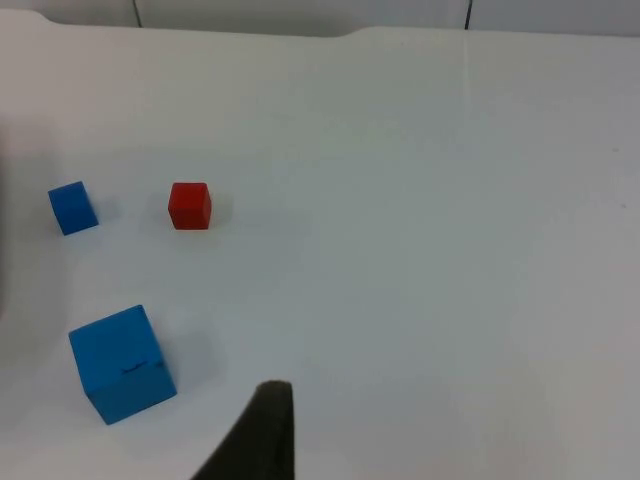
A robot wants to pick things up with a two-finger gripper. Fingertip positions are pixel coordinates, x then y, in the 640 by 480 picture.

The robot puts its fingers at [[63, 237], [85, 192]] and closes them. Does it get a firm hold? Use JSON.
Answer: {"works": true}

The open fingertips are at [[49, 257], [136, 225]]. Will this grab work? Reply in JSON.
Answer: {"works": false, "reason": "misses"}

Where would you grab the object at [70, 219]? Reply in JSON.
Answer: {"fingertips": [[46, 224], [106, 205]]}

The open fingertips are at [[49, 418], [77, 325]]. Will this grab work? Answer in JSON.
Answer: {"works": false, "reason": "slips"}

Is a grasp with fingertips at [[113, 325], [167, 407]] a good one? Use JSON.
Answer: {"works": true}

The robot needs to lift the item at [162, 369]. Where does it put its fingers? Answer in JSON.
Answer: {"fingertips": [[73, 392], [178, 348]]}

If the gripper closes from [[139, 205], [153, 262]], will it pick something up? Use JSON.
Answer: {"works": false, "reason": "misses"}

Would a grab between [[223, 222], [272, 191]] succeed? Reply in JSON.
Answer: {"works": false, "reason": "misses"}

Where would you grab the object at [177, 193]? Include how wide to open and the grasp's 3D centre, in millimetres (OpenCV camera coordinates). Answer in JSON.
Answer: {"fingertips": [[162, 212], [222, 212]], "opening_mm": 51, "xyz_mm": [-109, -38, 525]}

